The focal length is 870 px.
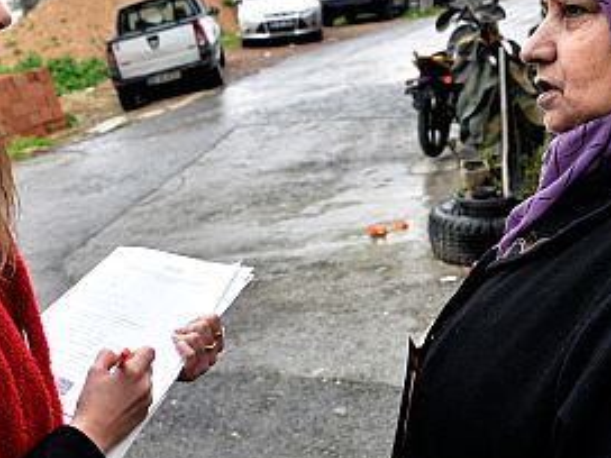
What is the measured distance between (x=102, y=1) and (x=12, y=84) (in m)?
17.1

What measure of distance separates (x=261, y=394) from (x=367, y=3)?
19183 mm

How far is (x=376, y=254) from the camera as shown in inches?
238

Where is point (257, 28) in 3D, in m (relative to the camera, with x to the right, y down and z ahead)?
(-1.05, -4.21, 18.69)

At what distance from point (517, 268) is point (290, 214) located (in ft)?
19.6

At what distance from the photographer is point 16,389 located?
1.08 meters

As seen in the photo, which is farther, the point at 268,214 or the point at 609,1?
the point at 268,214

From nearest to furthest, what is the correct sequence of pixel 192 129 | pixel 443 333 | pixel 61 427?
pixel 61 427
pixel 443 333
pixel 192 129

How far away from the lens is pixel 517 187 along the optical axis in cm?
570

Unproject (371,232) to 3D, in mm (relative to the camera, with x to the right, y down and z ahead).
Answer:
(472, 31, 6419)

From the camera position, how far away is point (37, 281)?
6063 mm

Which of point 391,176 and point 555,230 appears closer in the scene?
point 555,230

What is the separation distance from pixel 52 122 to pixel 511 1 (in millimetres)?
16587

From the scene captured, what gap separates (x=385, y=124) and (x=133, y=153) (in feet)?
10.0

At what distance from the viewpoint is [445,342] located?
134cm

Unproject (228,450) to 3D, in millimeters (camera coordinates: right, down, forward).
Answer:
(-330, 943, 3654)

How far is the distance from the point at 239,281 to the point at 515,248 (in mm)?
533

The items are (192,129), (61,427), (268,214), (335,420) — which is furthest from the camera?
(192,129)

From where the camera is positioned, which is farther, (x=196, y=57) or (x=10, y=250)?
(x=196, y=57)

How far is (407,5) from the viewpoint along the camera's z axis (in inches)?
1000

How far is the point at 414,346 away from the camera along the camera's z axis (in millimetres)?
1534

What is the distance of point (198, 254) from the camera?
6.32m

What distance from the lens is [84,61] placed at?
2264cm
